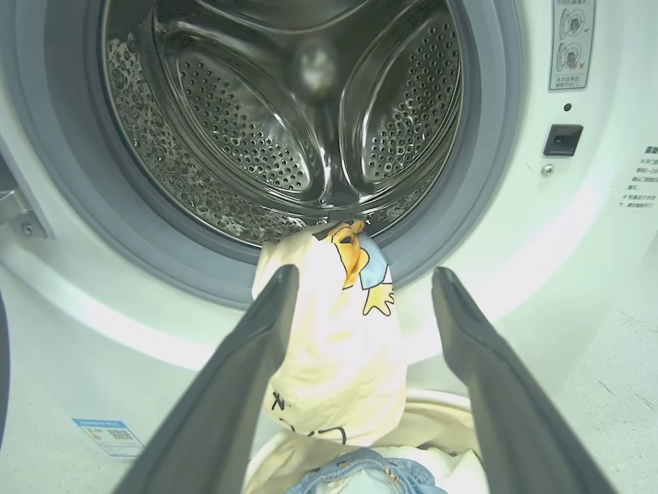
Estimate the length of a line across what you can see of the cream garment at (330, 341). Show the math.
True size ~ 19.2 cm
Endpoints: (318, 226), (341, 443)
Size in pixels = sqrt((341 - 318)**2 + (443 - 226)**2) = 218 px
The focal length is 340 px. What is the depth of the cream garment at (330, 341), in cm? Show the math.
Depth = focal length * true size / size in pixels = 340 * 19.2 / 218 = 29.9 cm
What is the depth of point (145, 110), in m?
0.476
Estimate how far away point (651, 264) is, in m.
0.917
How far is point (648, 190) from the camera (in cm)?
24.0
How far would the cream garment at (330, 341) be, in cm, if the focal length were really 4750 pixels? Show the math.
Depth = focal length * true size / size in pixels = 4750 * 19.2 / 218 = 418.3 cm
